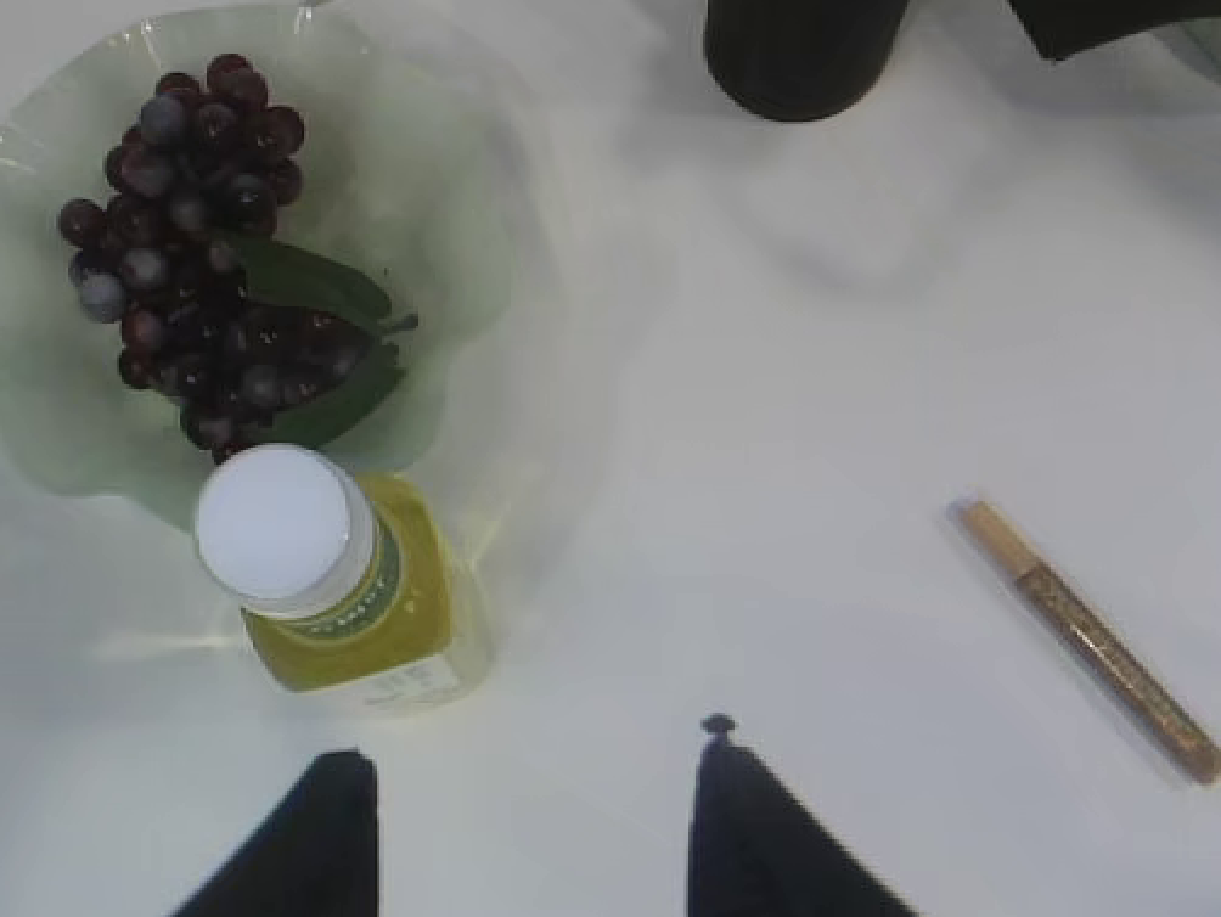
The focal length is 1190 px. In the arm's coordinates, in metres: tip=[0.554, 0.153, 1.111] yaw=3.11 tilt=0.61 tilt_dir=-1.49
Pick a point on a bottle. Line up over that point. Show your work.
Bottle: pixel (334, 560)
Spot straight below the gripper: (587, 815)
Gap right in the picture ≈ -0.056 m
Gap up in the picture ≈ 0.058 m
Picture right, in the arm's axes = (cos(yaw), sin(yaw)) = (cos(3.11), sin(3.11)) = (-1.000, 0.032)
Picture up, in the arm's axes = (-sin(yaw), cos(yaw)) = (-0.032, -1.000)
Move = gap right * picture right + gap up * picture up = -0.056 * (-1.000, 0.032) + 0.058 * (-0.032, -1.000) = (0.054, -0.060) m
Target = tip + move = (0.554, 0.153) + (0.054, -0.060) = (0.608, 0.093) m
Length of the move = sqrt(0.054^2 + (-0.060)^2) = 0.081 m
Lined up already (within 0.02 m)? 0.081 >= 0.02, so no
